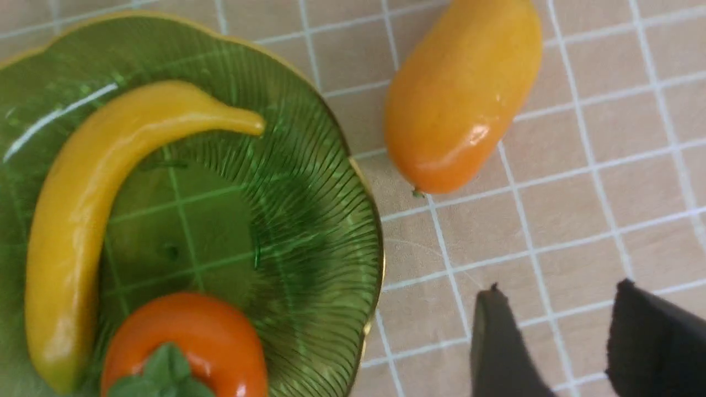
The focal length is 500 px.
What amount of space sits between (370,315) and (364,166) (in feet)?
0.31

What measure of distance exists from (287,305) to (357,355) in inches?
2.06

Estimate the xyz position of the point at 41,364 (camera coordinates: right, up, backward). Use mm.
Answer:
(-170, -83, -264)

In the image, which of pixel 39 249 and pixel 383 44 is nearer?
pixel 39 249

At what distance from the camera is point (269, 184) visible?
29.6 centimetres

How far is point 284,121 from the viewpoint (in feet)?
0.93

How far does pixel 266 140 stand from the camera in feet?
0.95

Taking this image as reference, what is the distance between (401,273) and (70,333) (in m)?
0.19

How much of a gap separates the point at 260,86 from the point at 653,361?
23.8cm

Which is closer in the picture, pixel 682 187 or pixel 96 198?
pixel 96 198

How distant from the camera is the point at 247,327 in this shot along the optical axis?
0.827ft

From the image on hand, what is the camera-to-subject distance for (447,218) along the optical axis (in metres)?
0.31

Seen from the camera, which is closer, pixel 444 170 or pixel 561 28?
pixel 444 170

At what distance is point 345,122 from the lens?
314 mm

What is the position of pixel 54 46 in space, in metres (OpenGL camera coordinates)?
(-0.168, 0.088, -0.274)

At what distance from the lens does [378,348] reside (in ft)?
1.02

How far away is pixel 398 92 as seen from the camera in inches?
10.79

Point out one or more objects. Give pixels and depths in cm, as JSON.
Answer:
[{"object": "mango", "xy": [460, 94], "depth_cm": 26.2}]
